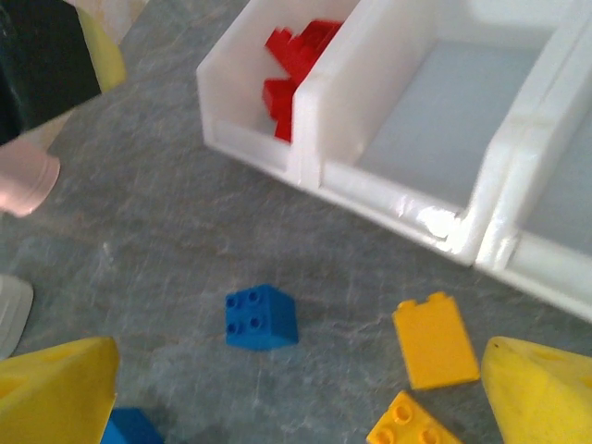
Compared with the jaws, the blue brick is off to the left.
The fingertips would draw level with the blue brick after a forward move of 101 mm.
